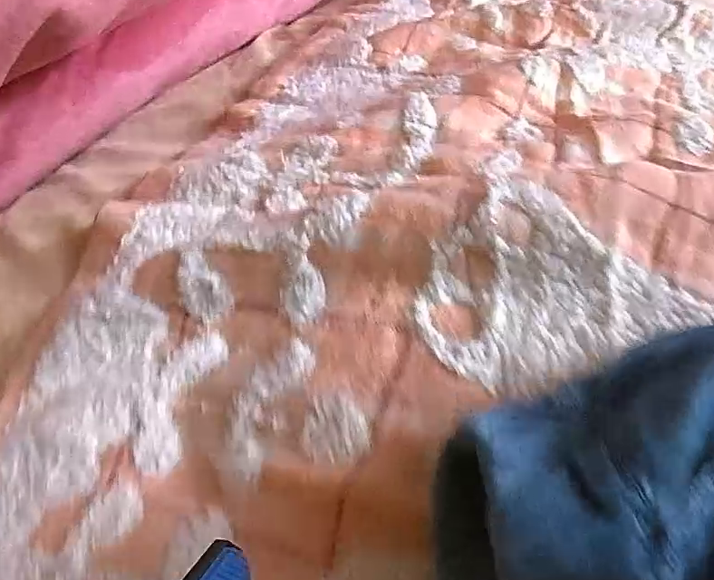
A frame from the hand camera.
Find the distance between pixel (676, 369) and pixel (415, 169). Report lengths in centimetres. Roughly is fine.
13 cm
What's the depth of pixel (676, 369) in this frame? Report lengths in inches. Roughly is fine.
5 in
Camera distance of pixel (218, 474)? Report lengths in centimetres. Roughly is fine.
15 cm
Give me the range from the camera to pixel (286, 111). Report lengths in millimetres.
277 mm
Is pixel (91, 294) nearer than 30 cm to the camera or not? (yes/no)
Yes
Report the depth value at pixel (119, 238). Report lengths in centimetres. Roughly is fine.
21 cm
